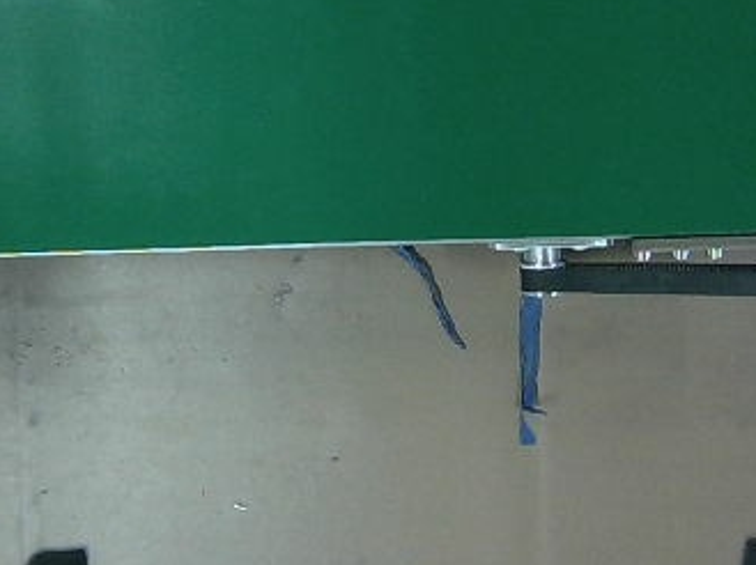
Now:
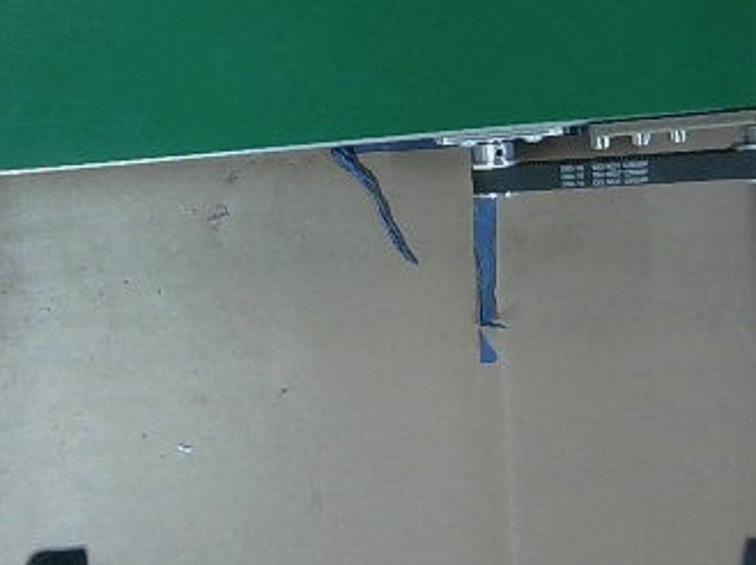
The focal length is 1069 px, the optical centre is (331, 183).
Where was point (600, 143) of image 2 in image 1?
[642, 256]
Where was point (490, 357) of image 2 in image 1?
[529, 439]
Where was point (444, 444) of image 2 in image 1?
[483, 519]
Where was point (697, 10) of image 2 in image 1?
[738, 140]
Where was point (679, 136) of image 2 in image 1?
[715, 253]
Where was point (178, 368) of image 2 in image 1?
[238, 432]
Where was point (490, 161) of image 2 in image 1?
[538, 263]
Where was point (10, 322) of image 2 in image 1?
[86, 380]
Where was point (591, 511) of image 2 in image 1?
out of view
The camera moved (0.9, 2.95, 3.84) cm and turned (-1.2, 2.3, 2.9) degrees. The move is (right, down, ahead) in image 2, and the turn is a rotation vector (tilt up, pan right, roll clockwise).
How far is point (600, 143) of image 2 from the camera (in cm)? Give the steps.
In image 1: (642, 256)
Lens distortion: small
With the camera's turn undone = (642, 256) rotated by (1.2, -2.3, -2.9) degrees = (598, 218)
Parallax in y = 218 − 143 = 75 px
Pixels from centre = 218 − 183 = 35 px
Depth = (focal length × move down − pixels from centre × move ahead) / parallax = (1069 × 2.95 − 35 × 3.84) / 75 = (3153.55 − 134.4) / 75 = 3019.15 / 75 = 40.3 cm
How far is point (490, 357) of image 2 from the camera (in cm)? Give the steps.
In image 1: (529, 439)
Lens distortion: small
With the camera's turn undone = (529, 439) rotated by (1.2, -2.3, -2.9) degrees = (496, 405)
Parallax in y = 405 − 357 = 48 px
Pixels from centre = 405 − 183 = 222 px
Depth = (focal length × move down − pixels from centre × move ahead) / parallax = (1069 × 2.95 − 222 × 3.84) / 48 = (3153.55 − 852.48) / 48 = 2301.07 / 48 = 47.9 cm
